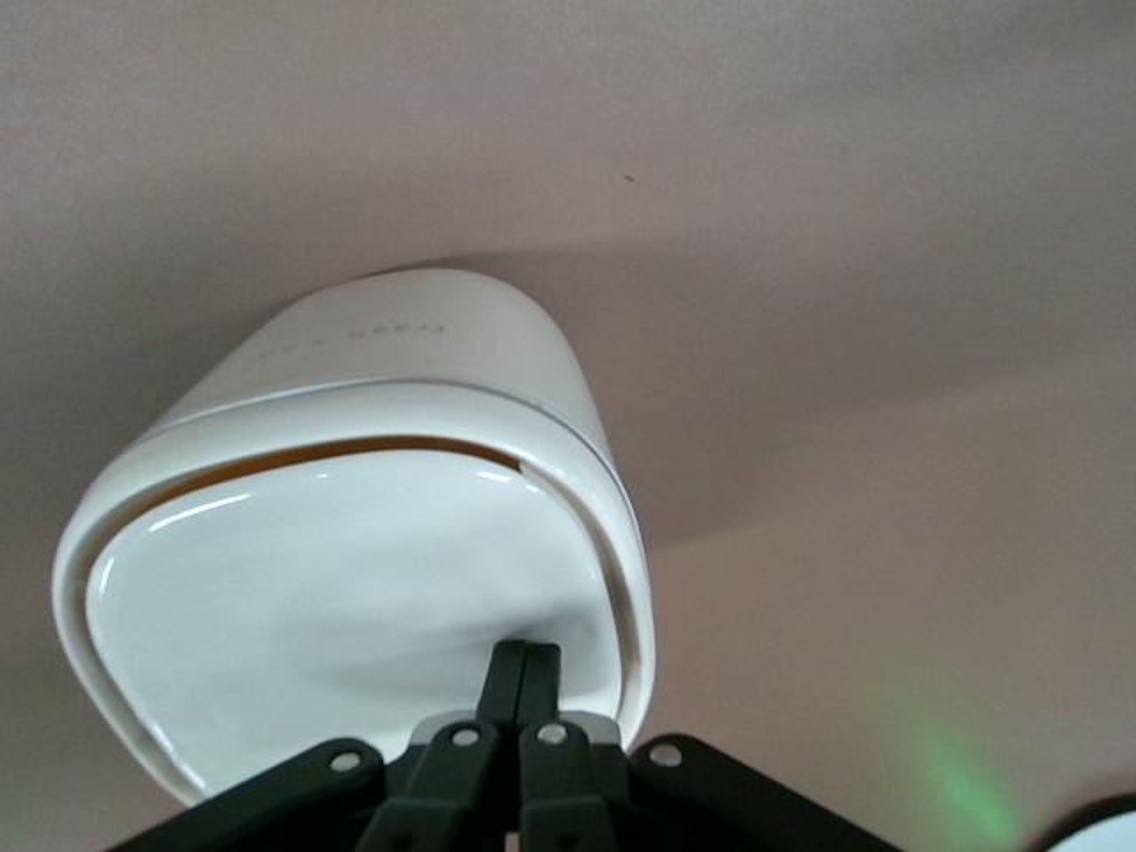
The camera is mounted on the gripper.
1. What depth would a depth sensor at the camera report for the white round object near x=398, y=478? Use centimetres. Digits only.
12.4
